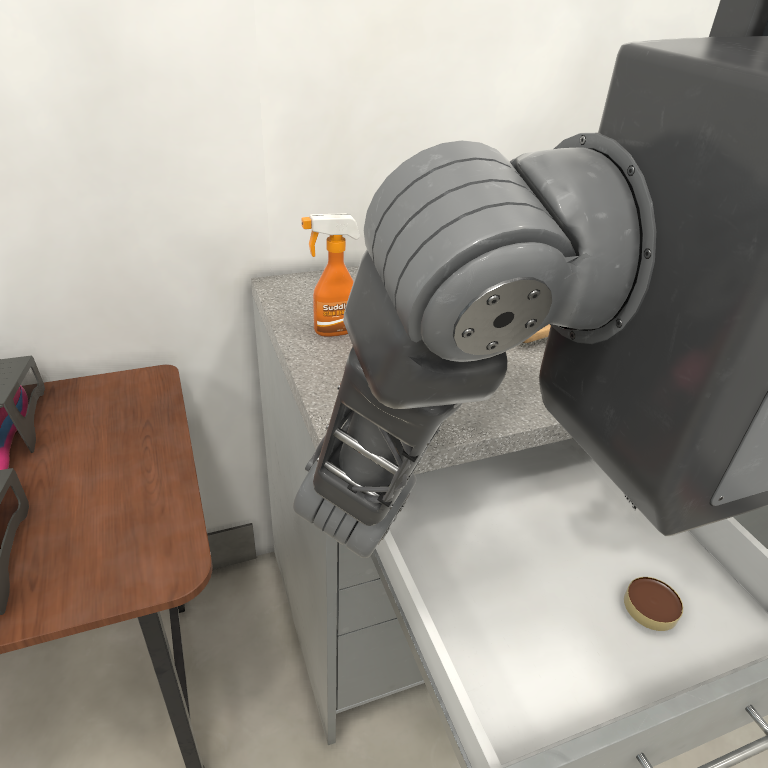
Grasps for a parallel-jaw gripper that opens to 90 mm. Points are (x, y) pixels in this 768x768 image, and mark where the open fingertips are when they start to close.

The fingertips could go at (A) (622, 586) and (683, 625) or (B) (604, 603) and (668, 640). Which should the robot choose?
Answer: A

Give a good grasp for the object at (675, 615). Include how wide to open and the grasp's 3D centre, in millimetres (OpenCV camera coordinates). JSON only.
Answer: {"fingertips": [[621, 588], [684, 624]], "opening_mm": 90, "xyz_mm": [381, 315, 864]}

